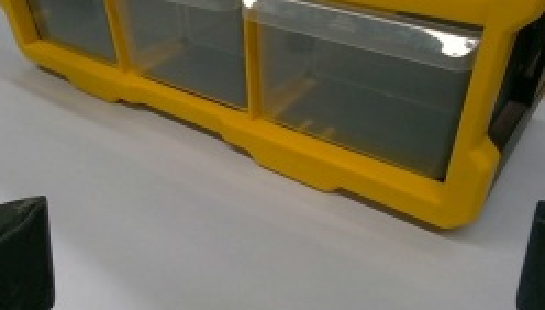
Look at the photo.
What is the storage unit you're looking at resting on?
A plain, pale surface.
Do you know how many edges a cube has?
Twelve.
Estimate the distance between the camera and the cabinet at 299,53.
259mm
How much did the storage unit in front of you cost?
I can't tell its price from a photo.
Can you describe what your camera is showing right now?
I see the lower part of a yellow-framed organizer with clear compartments standing on a pale surface, with dark gripper tips at the left and right edges.
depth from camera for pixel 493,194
275mm
